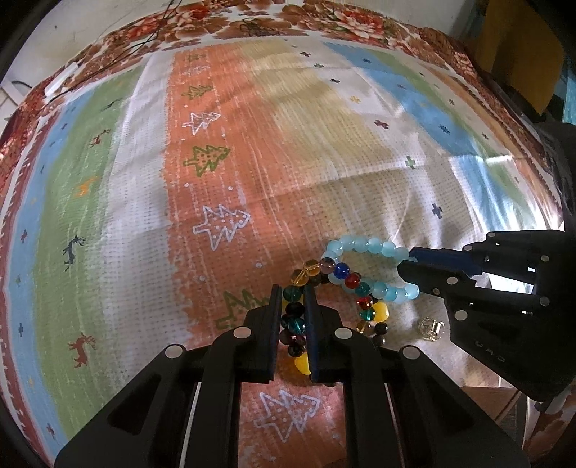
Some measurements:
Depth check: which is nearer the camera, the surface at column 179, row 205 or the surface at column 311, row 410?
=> the surface at column 311, row 410
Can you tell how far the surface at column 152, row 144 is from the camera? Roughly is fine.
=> 179 millimetres
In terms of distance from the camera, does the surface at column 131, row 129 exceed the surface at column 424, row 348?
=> yes
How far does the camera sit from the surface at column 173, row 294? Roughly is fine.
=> 128 millimetres
